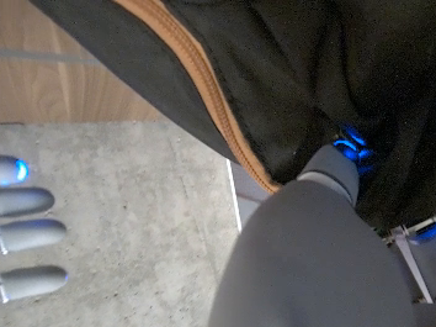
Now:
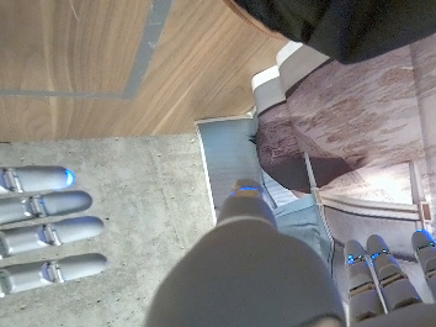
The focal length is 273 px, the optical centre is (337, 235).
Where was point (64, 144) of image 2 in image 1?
[80, 127]
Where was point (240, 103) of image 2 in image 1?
hidden
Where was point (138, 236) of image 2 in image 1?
[157, 226]
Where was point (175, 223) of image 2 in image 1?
[195, 213]
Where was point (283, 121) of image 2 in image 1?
hidden
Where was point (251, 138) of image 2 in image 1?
hidden
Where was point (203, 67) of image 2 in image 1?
hidden
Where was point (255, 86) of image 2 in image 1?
hidden
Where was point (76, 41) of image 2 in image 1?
out of view
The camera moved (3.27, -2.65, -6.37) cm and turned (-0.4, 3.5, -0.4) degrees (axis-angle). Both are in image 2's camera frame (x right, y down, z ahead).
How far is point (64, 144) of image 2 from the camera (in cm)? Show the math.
Match in image 1: (80, 127)
Lens distortion: small, but non-square pixels can throw off triangulation
Depth ≈ 55.8 cm
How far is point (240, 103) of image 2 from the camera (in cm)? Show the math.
Match in image 1: hidden, so can't triangulate
Depth ≈ 59.8 cm
